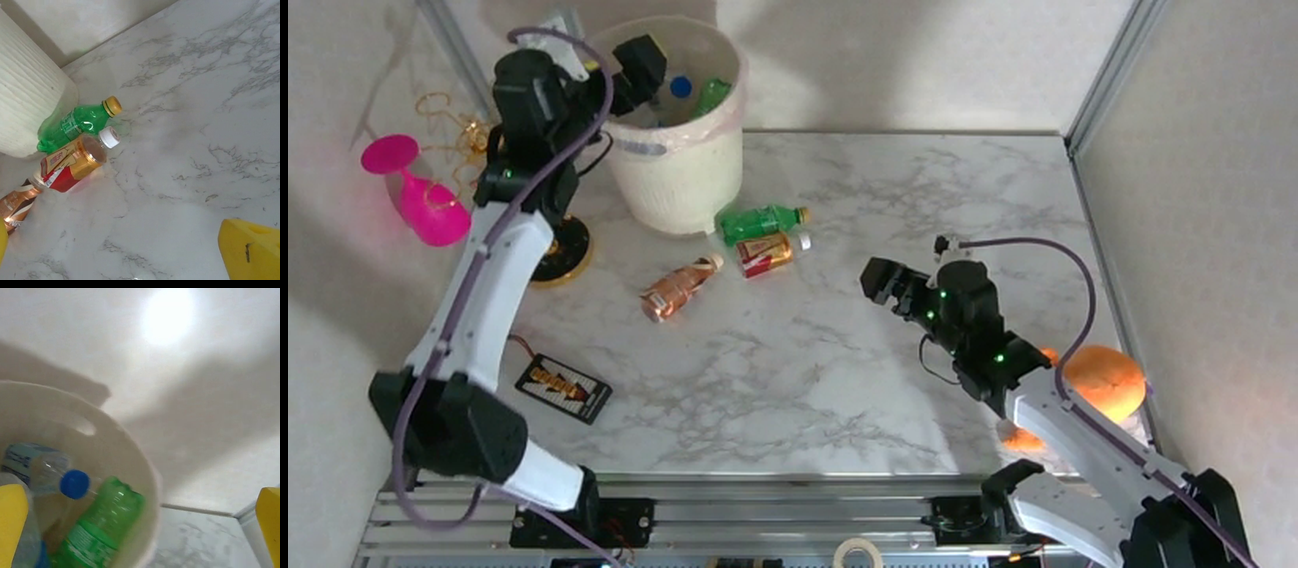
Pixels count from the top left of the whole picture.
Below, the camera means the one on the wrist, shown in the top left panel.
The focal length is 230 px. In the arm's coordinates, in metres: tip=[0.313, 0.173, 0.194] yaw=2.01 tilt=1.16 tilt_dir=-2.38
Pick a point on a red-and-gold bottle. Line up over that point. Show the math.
Red-and-gold bottle: at (73, 162)
Spot straight below the gripper: (227, 272)
Error right in the picture ~ -0.159 m
Error up in the picture ~ 0.146 m
Picture right, in the arm's axes = (cos(yaw), sin(yaw)) = (cos(2.01), sin(2.01)) = (-0.425, 0.905)
Picture up, in the arm's axes = (-sin(yaw), cos(yaw)) = (-0.905, -0.425)
Move = error right * picture right + error up * picture up = -0.159 * (-0.425, 0.905) + 0.146 * (-0.905, -0.425) = (-0.065, -0.206) m
Target = tip + move = (0.313, 0.173) + (-0.065, -0.206) = (0.248, -0.033) m
Length of the move = sqrt((-0.065)**2 + (-0.206)**2) = 0.216 m
Already lined up (within 0.02 m)? 0.216 >= 0.02, so no
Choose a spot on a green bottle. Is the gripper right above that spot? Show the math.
Green bottle: at (77, 123)
Spot straight below the gripper: (227, 272)
Error right in the picture ~ -0.153 m
Error up in the picture ~ 0.211 m
Picture right, in the arm's axes = (cos(yaw), sin(yaw)) = (cos(2.01), sin(2.01)) = (-0.425, 0.905)
Picture up, in the arm's axes = (-sin(yaw), cos(yaw)) = (-0.905, -0.425)
Move = error right * picture right + error up * picture up = -0.153 * (-0.425, 0.905) + 0.211 * (-0.905, -0.425) = (-0.126, -0.228) m
Target = tip + move = (0.313, 0.173) + (-0.126, -0.228) = (0.187, -0.055) m
Length of the move = sqrt((-0.126)**2 + (-0.228)**2) = 0.260 m
Lined up (within 0.02 m)? 0.260 >= 0.02, so no
